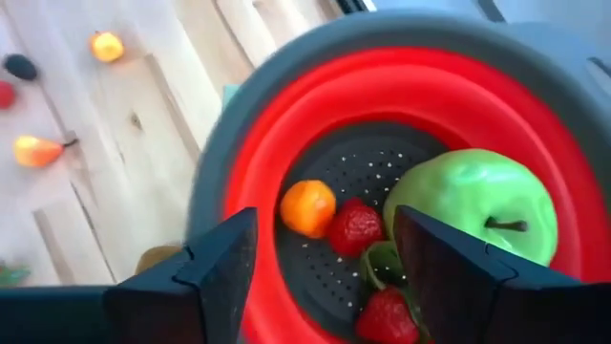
In this photo, which edge of the green apple faces toward the small orange fruit at (307, 207): right or left?
Left
Scanning the image like a line of Arabic text, which would you come to first, the small orange fruit at (307, 207) or the green apple?
The green apple
